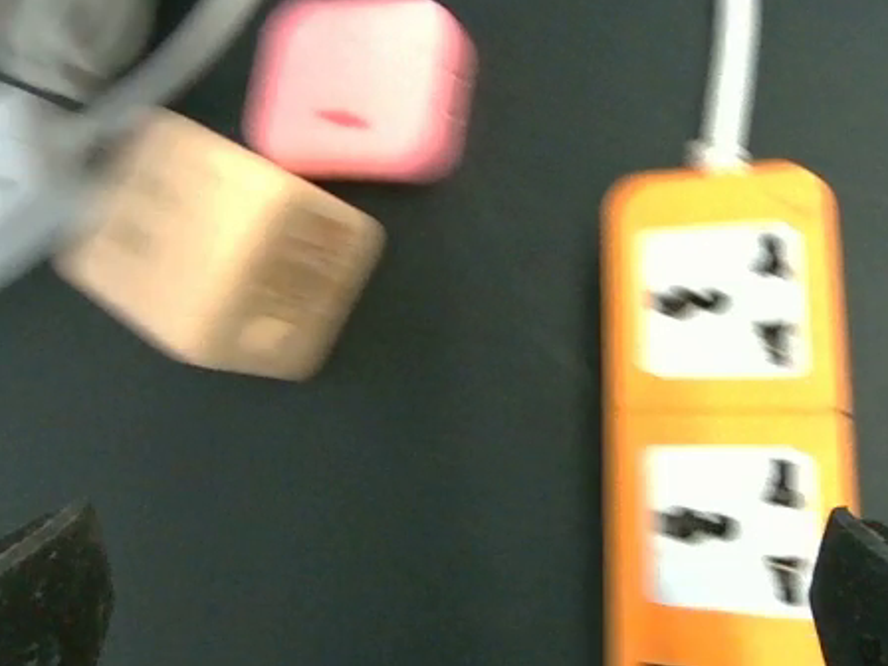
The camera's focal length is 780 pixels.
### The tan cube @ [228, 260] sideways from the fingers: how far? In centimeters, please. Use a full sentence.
For the fingers to line up with the tan cube @ [228, 260], the hand should shift 6.1 cm to the left.

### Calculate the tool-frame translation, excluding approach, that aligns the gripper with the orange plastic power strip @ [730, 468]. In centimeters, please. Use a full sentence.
The sideways and vertical offset from the gripper's axis to the orange plastic power strip @ [730, 468] is 5.8 cm to the right and 3.6 cm down.

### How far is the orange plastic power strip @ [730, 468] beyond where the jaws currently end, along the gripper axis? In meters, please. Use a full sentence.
Counting only the direction the gripper points, the orange plastic power strip @ [730, 468] is ahead of the jaw tips by 0.064 m.

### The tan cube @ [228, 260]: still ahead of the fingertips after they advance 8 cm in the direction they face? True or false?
true

